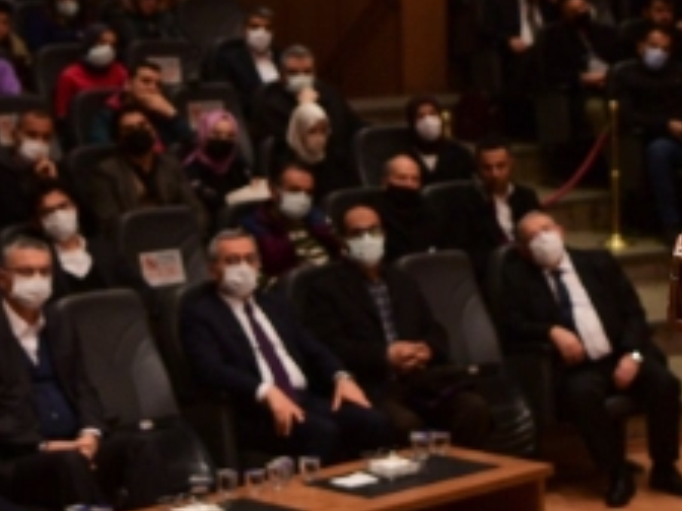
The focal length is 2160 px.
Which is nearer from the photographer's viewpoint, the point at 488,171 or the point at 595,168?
the point at 488,171

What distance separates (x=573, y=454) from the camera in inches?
279

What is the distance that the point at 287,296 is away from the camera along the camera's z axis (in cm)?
657

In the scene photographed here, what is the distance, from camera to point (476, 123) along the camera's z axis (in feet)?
29.0

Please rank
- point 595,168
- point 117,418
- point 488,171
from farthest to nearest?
point 595,168 > point 488,171 > point 117,418

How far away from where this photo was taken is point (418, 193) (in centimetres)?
731

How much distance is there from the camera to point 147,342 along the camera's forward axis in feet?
20.2

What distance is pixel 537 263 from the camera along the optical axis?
271 inches

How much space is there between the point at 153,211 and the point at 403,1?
3.48 m

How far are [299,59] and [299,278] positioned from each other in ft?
6.30

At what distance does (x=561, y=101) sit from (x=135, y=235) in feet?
9.54

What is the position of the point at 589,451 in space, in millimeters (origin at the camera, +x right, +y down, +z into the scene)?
(791, 626, 6891)

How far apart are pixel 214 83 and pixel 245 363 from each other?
89.8 inches

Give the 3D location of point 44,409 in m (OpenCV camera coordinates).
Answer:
(-0.79, 0.41, 5.86)

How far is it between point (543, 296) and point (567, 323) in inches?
4.6

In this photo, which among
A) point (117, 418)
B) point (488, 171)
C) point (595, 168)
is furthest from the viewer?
point (595, 168)

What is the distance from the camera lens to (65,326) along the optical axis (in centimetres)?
597

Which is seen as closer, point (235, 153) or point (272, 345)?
point (272, 345)

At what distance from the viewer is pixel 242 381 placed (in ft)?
20.1

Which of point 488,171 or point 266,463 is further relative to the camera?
point 488,171

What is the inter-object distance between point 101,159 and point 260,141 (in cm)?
103

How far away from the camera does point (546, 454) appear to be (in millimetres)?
7005

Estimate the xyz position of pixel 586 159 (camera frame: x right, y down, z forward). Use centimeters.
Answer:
(102, -40, 898)
